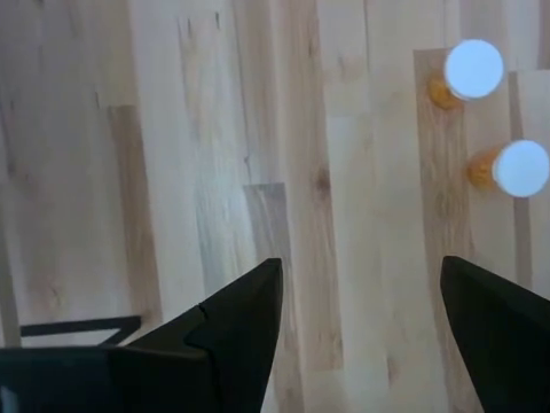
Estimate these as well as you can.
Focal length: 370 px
What side-to-side motion aligns the claw with the cap at column 521, row 166? Answer in cm. No need to be exact. Number only. Use signs: + is right.
14
Along the gripper's pointing direction, would the cap at column 521, row 166 lie beyond a 40 cm advance? Reply YES or NO.
NO
